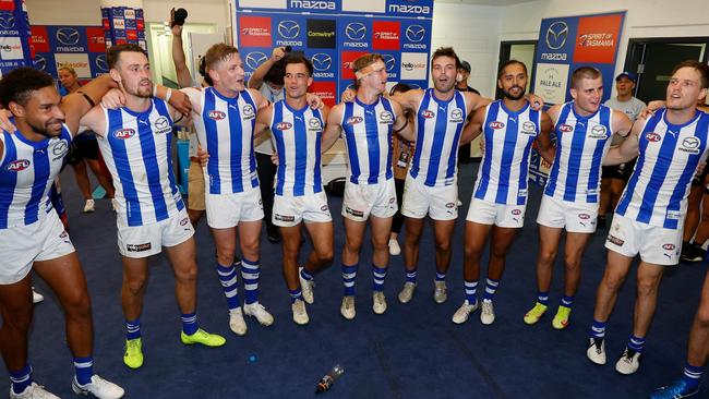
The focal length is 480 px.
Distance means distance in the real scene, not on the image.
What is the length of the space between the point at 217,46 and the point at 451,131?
175 centimetres

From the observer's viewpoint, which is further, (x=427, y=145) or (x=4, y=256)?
(x=427, y=145)

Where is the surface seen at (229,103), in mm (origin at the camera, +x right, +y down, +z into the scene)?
(-843, -651, 3205)

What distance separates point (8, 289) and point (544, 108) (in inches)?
311

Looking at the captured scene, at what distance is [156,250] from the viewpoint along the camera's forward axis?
295cm

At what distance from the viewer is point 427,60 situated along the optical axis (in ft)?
25.3

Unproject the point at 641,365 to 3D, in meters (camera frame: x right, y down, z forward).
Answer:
(2.00, 1.16, 3.30)

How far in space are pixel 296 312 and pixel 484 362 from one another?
1.47 metres

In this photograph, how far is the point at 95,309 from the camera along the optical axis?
155 inches

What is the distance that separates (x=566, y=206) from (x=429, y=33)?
5043 millimetres

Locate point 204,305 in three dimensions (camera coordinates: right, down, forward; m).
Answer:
(-1.27, 0.90, 4.03)

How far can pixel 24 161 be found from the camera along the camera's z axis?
2363mm

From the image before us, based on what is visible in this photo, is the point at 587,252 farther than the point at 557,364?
Yes

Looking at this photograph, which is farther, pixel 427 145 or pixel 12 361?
pixel 427 145

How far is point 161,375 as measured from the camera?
10.3ft

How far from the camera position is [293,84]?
324 cm

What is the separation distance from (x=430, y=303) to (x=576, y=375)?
4.17 feet

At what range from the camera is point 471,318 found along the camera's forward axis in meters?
3.87

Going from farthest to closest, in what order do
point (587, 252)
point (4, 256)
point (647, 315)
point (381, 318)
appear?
point (587, 252) → point (381, 318) → point (647, 315) → point (4, 256)

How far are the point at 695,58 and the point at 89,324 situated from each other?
7.66m

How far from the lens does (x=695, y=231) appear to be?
5.40 m

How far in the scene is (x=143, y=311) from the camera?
12.8ft

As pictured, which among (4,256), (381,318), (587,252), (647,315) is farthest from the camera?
(587,252)
